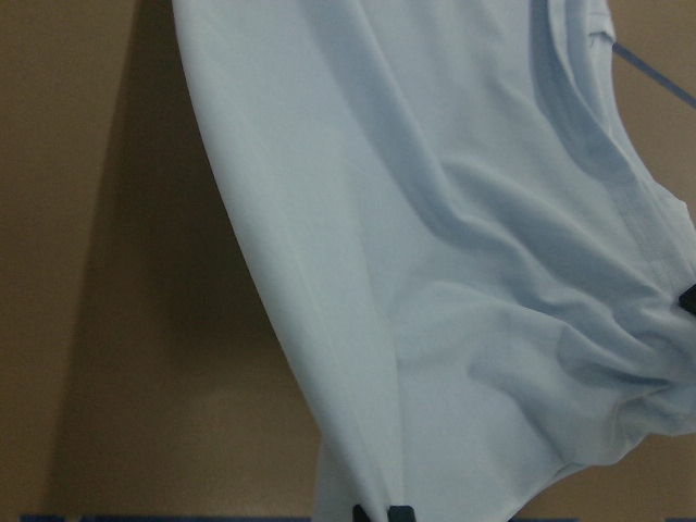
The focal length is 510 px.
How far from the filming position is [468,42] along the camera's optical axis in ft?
1.018

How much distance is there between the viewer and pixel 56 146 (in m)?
0.215

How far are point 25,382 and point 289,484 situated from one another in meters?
0.128

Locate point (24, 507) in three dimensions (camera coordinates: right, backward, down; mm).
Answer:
(-130, -201, 97)

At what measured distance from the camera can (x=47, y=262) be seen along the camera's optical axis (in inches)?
8.34

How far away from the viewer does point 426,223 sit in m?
0.272

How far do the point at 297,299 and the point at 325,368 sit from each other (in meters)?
0.025

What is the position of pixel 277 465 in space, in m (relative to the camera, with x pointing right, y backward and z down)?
(-0.035, -0.250, 0.100)

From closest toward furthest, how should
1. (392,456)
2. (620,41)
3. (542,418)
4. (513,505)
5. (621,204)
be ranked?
(392,456) → (513,505) → (542,418) → (621,204) → (620,41)

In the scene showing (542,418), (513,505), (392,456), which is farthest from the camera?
(542,418)

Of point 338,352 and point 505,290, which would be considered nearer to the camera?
point 338,352

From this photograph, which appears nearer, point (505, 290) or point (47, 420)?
point (47, 420)

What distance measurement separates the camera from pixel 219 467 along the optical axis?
237 millimetres

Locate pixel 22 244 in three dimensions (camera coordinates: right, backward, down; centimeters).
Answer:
(-13.4, -20.8, -0.8)

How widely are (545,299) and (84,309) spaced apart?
0.797 ft

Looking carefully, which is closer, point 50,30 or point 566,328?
point 50,30

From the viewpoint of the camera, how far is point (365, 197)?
9.82 inches

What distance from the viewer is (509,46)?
328mm

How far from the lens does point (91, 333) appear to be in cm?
21.8

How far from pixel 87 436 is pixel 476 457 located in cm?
17.9

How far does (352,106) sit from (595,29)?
0.222m

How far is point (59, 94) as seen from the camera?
21.6 centimetres

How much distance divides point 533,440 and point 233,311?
175 mm
